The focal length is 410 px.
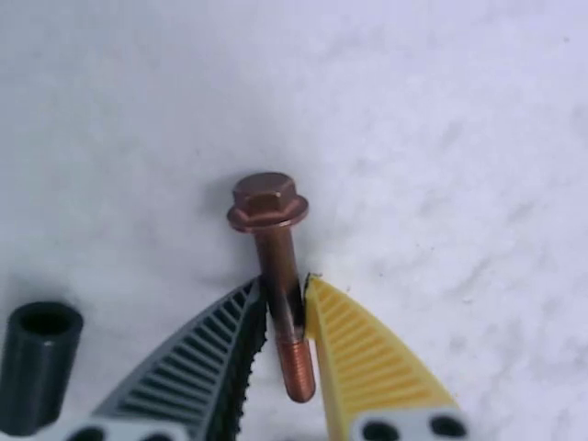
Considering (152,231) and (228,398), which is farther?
(152,231)

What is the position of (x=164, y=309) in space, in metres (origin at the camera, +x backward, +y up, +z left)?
(-0.129, -0.027, 0.041)

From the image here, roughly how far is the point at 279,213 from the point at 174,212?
3.5 cm

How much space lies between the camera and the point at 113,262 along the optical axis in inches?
4.87

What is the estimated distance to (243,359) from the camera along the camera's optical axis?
0.10 meters

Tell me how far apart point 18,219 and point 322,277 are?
89 mm

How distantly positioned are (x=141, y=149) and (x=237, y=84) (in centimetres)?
3.2

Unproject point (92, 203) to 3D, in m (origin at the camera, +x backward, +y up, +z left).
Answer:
(-0.118, 0.006, 0.057)

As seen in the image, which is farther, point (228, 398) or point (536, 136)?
point (536, 136)

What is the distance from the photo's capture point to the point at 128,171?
11.5cm

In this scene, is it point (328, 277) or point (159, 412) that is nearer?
point (159, 412)

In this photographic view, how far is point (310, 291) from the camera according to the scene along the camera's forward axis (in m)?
0.11

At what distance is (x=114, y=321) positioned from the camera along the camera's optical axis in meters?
0.13

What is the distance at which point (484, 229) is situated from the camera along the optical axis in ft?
0.41

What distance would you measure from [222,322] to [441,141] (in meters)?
0.08

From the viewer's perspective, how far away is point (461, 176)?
4.71 inches

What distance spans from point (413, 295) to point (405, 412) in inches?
2.21

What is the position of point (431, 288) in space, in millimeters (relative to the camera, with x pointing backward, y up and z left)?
(-131, -21, -43)

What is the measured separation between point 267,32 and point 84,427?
0.10 metres

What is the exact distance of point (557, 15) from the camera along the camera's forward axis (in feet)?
0.35

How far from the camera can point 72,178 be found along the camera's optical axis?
0.12m
